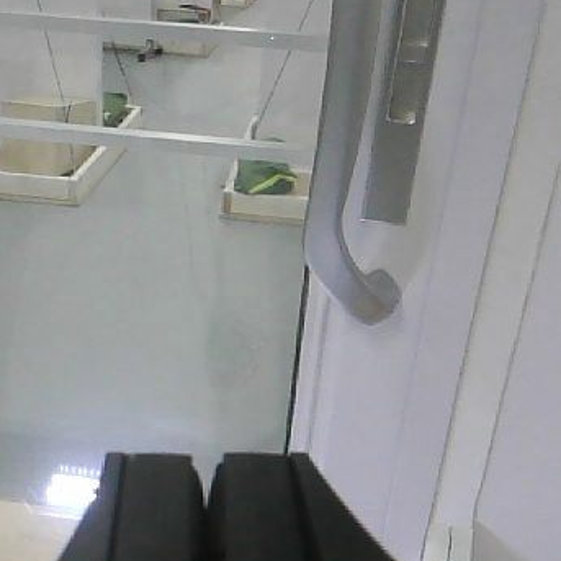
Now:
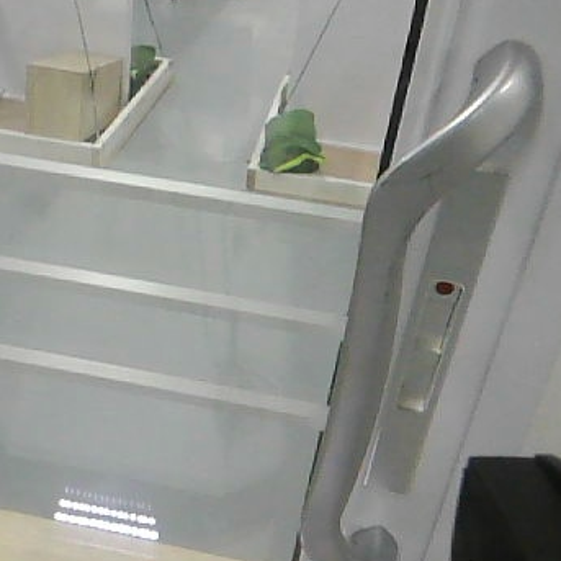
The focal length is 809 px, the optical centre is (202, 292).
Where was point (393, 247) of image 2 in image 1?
out of view
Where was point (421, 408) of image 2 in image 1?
[411, 120]
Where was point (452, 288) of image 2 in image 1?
out of view
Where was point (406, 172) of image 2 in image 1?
out of view
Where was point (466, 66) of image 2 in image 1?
out of view
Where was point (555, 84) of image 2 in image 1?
out of view
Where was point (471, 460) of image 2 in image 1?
on the gripper
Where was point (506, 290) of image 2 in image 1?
out of view
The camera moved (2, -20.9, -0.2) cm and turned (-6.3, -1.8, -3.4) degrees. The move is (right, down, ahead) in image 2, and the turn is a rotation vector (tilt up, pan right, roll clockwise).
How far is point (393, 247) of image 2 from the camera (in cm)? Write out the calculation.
Match in image 1: out of view, so can't triangulate
Estimated depth: about 36.8 cm
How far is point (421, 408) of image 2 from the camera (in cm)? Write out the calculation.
Match in image 1: (411, 120)
Lens distortion: small
Corrected for the turn = (411, 120) rotated by (6.3, 1.8, 3.4) degrees = (458, 37)
Shift in y = 37 - 408 = -371 px
Pixels from centre = 37 - 292 = -255 px
Depth = (focal length * move down - pixels from centre * move ahead) / shift = (809 * (-20.9) - (-255) * (-0.2)) / (-371) = (-16908.1 - 51) / (-371) = -16959.1 / (-371) = 45.7 cm
